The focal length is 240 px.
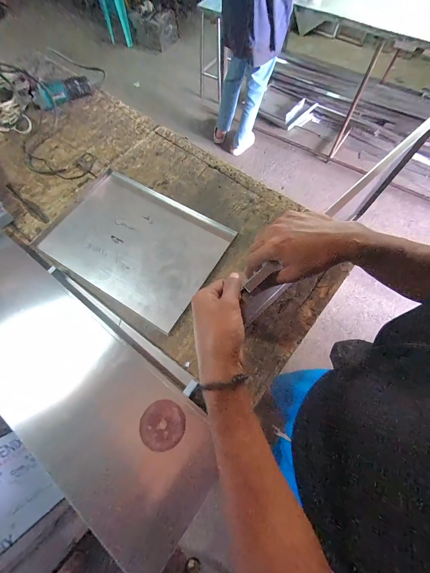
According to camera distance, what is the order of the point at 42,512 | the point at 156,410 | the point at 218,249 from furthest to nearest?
the point at 42,512 → the point at 218,249 → the point at 156,410

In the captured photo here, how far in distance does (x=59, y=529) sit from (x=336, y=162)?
2.65 meters

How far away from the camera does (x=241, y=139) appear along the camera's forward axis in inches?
73.58

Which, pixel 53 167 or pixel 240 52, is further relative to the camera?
pixel 240 52

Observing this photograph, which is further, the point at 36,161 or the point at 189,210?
the point at 36,161

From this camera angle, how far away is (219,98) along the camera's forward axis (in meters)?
2.15

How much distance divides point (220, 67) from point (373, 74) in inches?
49.45

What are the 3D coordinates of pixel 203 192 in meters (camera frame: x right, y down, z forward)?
(-0.037, -0.311, 0.793)

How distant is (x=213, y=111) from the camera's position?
86.71 inches

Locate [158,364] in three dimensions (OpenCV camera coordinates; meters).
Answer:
(-0.137, 0.189, 0.583)

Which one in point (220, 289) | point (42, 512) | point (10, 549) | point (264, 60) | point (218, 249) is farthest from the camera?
point (264, 60)

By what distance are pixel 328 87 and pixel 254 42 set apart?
4.120 feet

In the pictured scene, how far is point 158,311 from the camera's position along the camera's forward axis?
630mm

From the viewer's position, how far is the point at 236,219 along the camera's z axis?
2.457 ft

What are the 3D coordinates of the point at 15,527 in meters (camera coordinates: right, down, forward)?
(-0.727, 0.880, 0.877)

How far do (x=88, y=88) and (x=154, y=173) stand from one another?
52.8cm

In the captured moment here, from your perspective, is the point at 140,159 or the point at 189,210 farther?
the point at 140,159

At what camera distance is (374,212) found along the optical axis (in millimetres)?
1599

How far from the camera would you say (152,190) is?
78.3cm

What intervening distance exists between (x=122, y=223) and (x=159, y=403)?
52.7 cm

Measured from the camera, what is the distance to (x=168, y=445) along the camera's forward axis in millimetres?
468

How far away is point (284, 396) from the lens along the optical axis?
672 mm

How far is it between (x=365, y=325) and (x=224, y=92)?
185.6 centimetres
